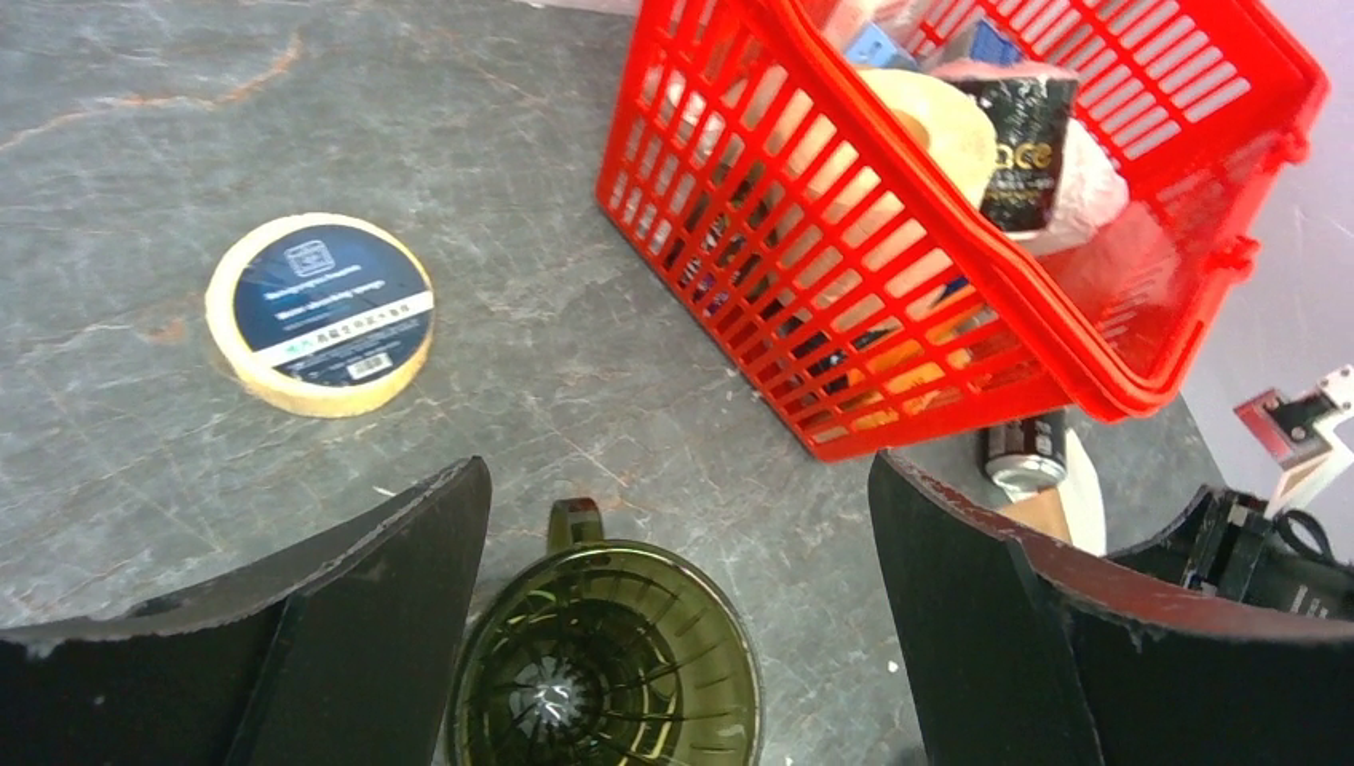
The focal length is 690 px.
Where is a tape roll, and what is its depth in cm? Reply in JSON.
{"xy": [321, 288], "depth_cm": 36.0}
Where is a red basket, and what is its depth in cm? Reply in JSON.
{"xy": [886, 367], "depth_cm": 38.6}
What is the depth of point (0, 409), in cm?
32.1
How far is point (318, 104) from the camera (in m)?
0.442
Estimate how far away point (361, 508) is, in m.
0.366
